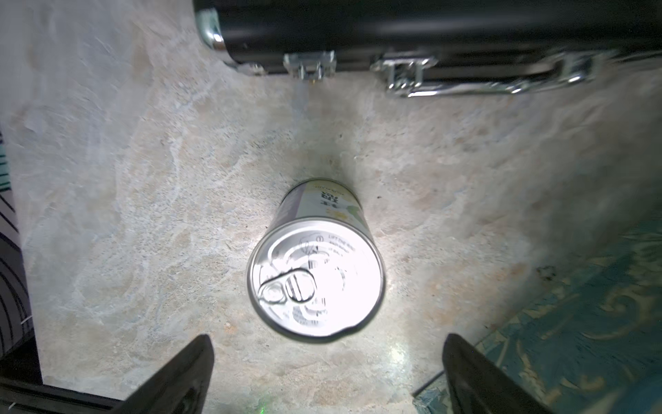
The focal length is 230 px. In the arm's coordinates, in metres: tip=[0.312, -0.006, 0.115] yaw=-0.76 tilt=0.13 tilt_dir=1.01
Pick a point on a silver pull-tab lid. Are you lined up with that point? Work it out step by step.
Silver pull-tab lid: at (317, 266)
Spot straight below the gripper: (328, 289)
Offset right in the image ≈ -0.005 m
Offset up in the image ≈ 0.013 m
Image right, in the arm's axes = (cos(yaw), sin(yaw)) = (cos(-0.76), sin(-0.76)) = (0.725, -0.689)
Image up, in the arm's axes = (-sin(yaw), cos(yaw)) = (0.689, 0.725)
Move = offset right × image right + offset up × image up = -0.005 × (0.725, -0.689) + 0.013 × (0.689, 0.725) = (0.005, 0.013) m
New position = tip + move = (0.312, -0.006) + (0.005, 0.013) = (0.317, 0.007) m
Length of the move = √(0.005² + 0.013²) = 0.014 m
Lined up (within 0.02 m)? 0.014 < 0.02, so yes
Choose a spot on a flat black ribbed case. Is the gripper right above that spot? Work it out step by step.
Flat black ribbed case: at (430, 31)
Spot straight below the gripper: (328, 289)
Offset right in the image ≈ 0.047 m
Offset up in the image ≈ 0.116 m
Image right, in the arm's axes = (cos(yaw), sin(yaw)) = (cos(-0.76), sin(-0.76)) = (0.725, -0.689)
Image up, in the arm's axes = (-sin(yaw), cos(yaw)) = (0.689, 0.725)
Move = offset right × image right + offset up × image up = 0.047 × (0.725, -0.689) + 0.116 × (0.689, 0.725) = (0.114, 0.052) m
New position = tip + move = (0.312, -0.006) + (0.114, 0.052) = (0.426, 0.046) m
Length of the move = √(0.114² + 0.052²) = 0.125 m
Lined up (within 0.02 m)? 0.125 ≥ 0.02, so no
